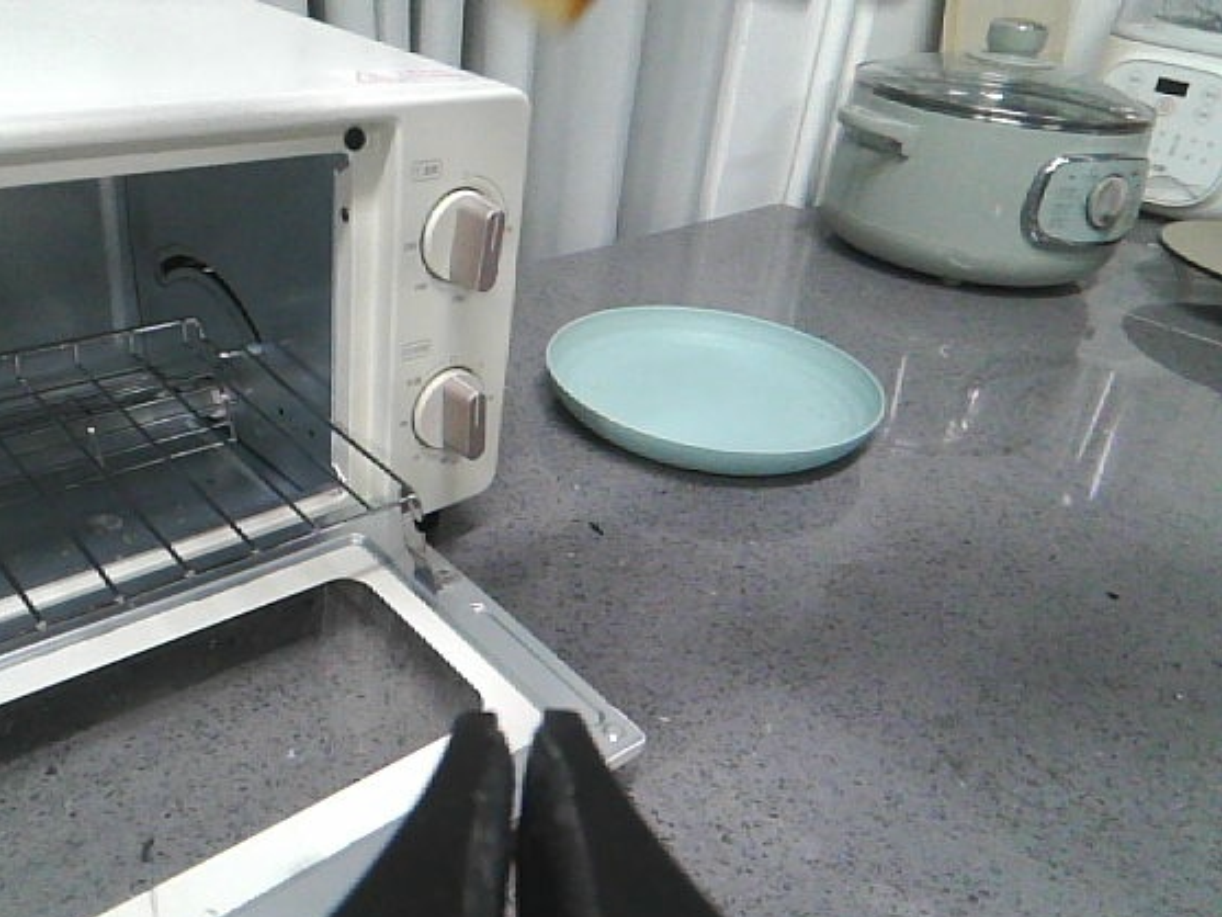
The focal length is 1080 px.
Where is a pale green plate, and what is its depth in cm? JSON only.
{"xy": [700, 389], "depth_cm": 66.0}
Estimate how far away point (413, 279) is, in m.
0.407
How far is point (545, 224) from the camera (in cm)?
88.3
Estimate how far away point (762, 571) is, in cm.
50.8
